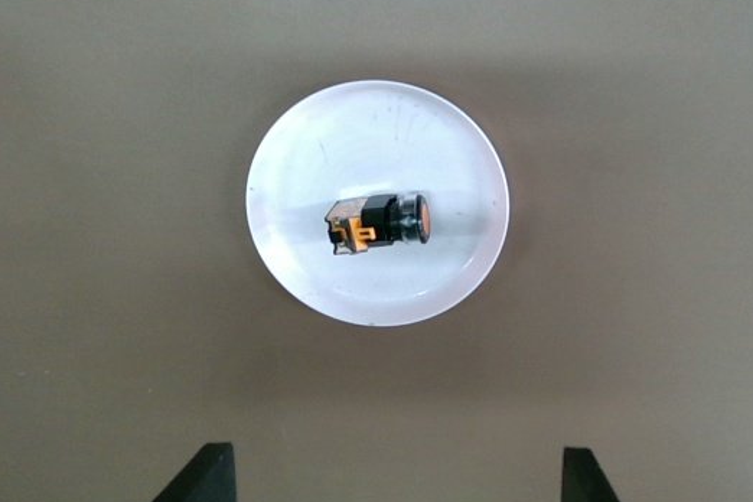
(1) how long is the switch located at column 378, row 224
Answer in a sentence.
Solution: I make the switch located at column 378, row 224 about 70 mm.
